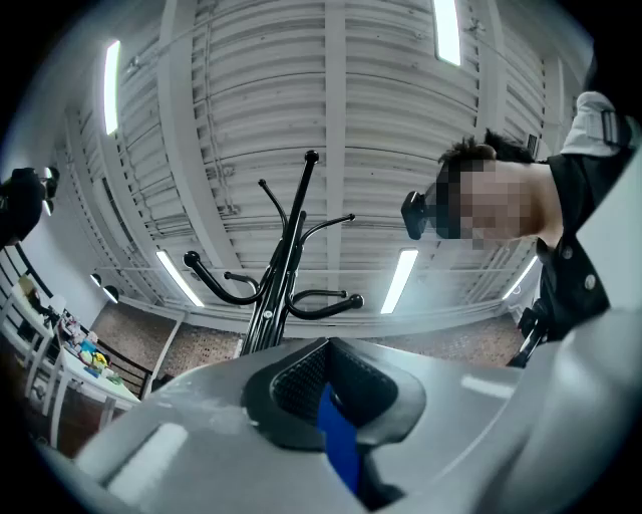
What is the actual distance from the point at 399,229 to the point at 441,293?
5.433 feet

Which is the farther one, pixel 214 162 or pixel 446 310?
pixel 446 310

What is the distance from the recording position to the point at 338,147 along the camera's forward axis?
1032 mm

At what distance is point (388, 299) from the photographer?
5.286 ft

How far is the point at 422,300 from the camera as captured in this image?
7.500 feet

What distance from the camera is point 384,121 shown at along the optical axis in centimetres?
100.8

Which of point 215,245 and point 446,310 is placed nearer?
point 215,245

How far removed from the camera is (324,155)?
3.879 feet

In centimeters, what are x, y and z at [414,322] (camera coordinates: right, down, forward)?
(172.1, 125.0, 241.8)

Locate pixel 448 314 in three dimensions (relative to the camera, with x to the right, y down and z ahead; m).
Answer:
(2.602, 1.218, 2.454)

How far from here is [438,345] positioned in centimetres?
214.5

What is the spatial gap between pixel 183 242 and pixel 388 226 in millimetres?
2493

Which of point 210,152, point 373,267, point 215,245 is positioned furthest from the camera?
point 373,267

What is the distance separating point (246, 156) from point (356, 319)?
8.273 feet

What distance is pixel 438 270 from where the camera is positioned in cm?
188.8

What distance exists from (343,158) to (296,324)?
2264mm

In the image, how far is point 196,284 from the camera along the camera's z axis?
1.863m

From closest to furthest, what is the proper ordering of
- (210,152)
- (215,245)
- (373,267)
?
(210,152) < (215,245) < (373,267)

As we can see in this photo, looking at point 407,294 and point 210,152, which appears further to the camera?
point 407,294

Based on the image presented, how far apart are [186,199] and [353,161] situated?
1.587 m

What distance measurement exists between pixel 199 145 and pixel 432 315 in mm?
4154

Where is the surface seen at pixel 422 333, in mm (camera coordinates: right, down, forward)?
(1861, 1449, 2311)

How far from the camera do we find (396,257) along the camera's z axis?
6.057 ft
